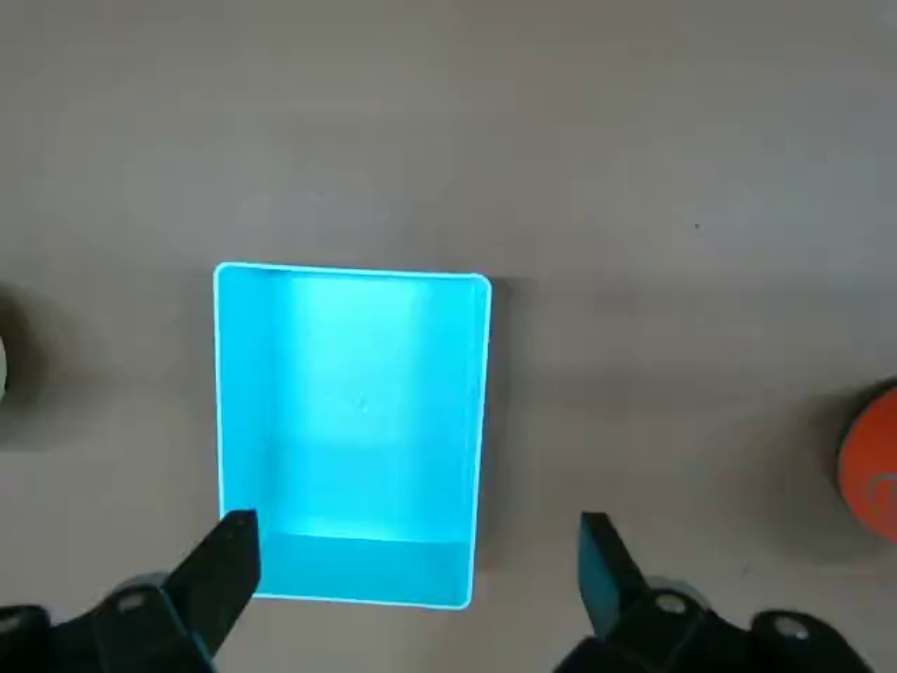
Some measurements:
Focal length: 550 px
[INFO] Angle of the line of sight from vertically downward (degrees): 9
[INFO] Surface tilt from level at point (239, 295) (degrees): 85
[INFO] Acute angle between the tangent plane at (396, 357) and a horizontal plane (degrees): 0
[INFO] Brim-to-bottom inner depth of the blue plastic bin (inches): 3.8
